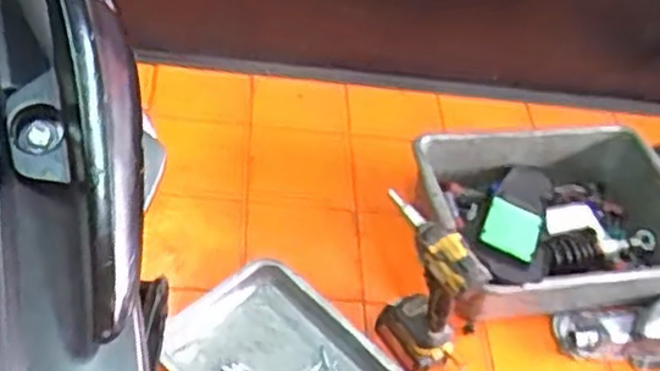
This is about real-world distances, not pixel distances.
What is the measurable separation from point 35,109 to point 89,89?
49 millimetres

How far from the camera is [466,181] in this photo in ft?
4.777

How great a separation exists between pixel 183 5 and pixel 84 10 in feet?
4.292

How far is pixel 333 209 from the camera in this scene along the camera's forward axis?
1423 millimetres

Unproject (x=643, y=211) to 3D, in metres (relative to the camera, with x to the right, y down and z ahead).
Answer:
(0.539, 0.045, 1.426)

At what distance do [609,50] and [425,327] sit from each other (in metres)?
0.733

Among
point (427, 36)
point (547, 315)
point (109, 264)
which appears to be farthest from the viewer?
point (427, 36)

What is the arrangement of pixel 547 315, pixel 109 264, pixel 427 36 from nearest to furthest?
pixel 109 264
pixel 547 315
pixel 427 36

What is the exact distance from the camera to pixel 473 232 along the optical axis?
1260mm

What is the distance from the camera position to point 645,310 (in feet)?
4.339

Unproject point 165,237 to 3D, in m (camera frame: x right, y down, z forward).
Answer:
(-0.279, 0.088, 1.358)

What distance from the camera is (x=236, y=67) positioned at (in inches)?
65.37

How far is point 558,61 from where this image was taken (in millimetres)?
1632

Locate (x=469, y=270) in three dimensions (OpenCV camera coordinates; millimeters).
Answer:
(184, 112, 1084)

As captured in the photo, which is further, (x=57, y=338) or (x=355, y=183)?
(x=355, y=183)

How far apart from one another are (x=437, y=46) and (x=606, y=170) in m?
0.416

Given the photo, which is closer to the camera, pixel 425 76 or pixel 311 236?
pixel 311 236

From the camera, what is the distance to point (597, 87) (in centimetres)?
169.0

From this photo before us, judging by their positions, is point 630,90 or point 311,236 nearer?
point 311,236

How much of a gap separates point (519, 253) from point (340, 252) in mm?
311

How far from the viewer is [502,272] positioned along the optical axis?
3.924ft

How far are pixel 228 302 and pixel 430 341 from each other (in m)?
0.315

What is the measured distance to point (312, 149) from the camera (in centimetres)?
149.8
